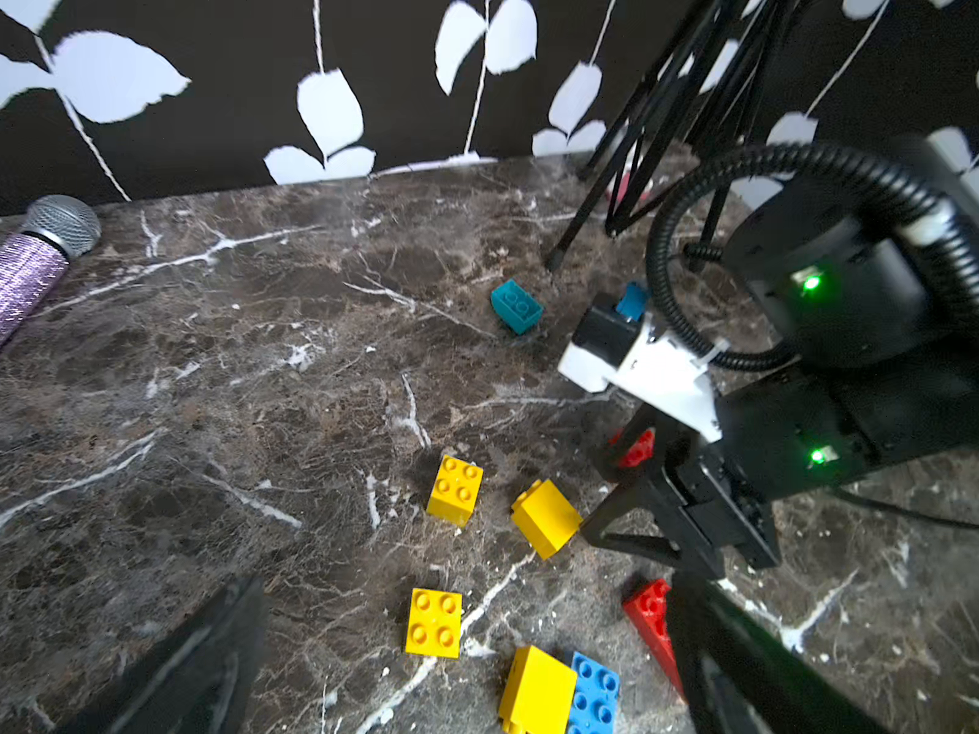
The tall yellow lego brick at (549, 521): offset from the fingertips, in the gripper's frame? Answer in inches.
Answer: Right: 2.6 inches, down: 5.9 inches, forward: 6.1 inches
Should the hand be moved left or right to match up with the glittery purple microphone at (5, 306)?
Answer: Left
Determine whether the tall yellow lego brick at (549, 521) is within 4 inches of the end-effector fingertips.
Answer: No
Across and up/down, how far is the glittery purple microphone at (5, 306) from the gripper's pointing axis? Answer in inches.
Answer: Left: 14.2 inches, down: 1.1 inches
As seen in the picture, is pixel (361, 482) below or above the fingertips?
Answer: Above
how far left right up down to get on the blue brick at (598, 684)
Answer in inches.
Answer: Right: 3.5 inches, down: 8.1 inches
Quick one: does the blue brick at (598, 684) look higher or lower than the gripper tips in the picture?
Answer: Lower
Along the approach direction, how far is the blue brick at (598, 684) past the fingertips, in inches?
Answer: 3.3 inches
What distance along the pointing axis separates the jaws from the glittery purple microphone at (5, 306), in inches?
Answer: 9.7 inches
